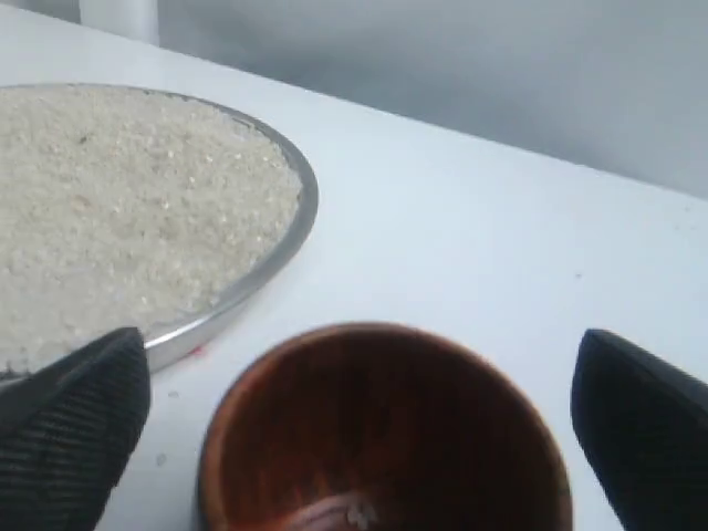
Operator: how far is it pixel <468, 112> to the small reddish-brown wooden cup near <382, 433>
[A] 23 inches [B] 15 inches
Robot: [B]
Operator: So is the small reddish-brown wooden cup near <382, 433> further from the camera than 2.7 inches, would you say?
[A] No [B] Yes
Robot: [B]
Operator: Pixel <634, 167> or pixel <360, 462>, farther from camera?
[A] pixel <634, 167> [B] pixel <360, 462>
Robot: [A]
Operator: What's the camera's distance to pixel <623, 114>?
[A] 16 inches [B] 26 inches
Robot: [A]
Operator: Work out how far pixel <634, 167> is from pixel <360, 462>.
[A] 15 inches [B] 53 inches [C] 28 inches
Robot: [A]
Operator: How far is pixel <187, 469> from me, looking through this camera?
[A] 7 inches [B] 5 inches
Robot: [A]
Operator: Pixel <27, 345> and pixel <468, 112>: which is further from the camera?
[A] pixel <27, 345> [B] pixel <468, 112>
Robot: [B]
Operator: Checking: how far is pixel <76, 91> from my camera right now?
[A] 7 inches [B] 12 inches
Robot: [B]
